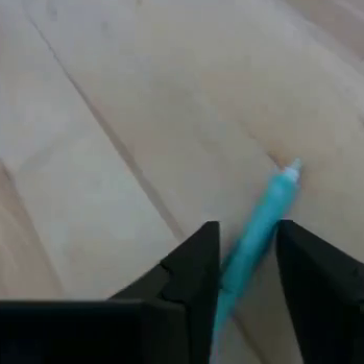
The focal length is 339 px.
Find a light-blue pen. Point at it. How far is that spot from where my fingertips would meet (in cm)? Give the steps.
Where the fingertips would meet: at (251, 238), depth ≈ 11.0 cm
Light-blue pen: at (262, 218), depth ≈ 8.6 cm
Ahead = object depth - fingertip depth = 8.6 - 11.0 = -2.4 cm
Right of the fingertips ≈ 0.0 cm
Down from the fingertips ≈ -0.9 cm
Distance = sqrt(ahead^2 + right^2 + down^2) = sqrt((-2.4)^2 + 0.0^2 + (-0.9)^2) = 2.6 cm
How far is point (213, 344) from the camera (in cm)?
8.2
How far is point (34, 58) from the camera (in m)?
0.121
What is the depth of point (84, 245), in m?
0.094
